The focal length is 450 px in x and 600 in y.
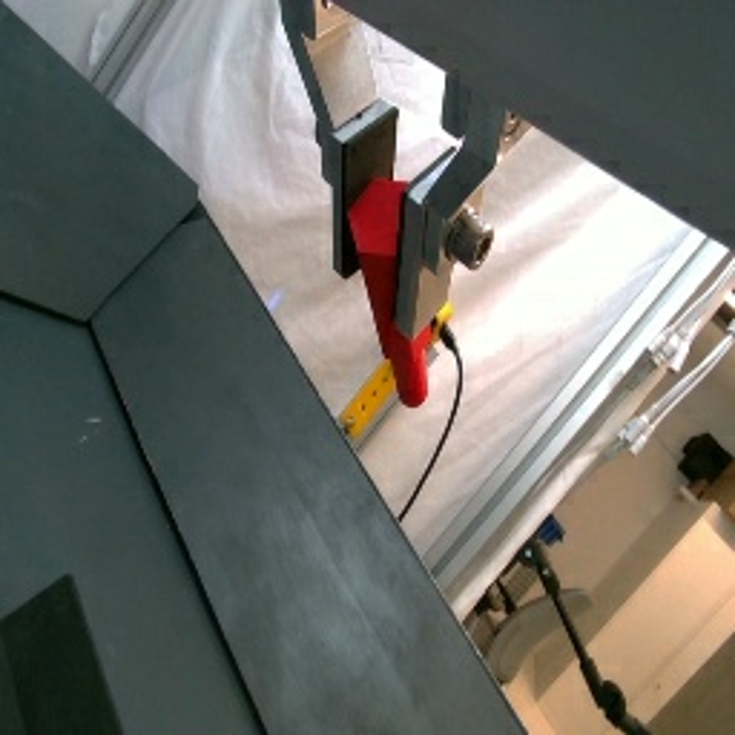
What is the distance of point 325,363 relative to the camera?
2.119 feet

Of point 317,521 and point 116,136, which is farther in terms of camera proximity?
point 116,136

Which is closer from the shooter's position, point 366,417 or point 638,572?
point 366,417

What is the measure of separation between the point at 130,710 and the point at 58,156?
427mm

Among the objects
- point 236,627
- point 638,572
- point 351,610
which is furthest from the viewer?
point 638,572

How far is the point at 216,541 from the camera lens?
0.45m

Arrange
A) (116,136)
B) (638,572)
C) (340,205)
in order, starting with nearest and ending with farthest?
1. (340,205)
2. (116,136)
3. (638,572)

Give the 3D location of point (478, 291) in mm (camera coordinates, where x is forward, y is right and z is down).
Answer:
(586, 155, -78)

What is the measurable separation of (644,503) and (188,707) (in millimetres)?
5147

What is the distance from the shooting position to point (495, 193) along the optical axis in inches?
23.64

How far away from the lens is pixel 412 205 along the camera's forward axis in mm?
109

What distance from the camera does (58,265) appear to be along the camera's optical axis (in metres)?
0.49

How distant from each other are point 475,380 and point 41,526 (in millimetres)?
462

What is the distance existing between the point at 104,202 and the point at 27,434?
254mm

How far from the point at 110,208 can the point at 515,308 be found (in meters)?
0.51

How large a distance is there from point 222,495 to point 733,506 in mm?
4994

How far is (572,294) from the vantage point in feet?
1.85

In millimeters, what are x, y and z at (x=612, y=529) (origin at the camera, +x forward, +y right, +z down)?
(4416, 2517, 1182)

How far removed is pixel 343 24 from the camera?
114 mm

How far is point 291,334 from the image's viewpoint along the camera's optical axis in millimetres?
656

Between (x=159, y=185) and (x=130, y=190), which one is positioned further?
(x=159, y=185)

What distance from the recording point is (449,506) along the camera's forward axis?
57.1 centimetres

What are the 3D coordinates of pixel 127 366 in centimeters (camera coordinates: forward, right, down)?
(51.9, -26.8, -0.4)
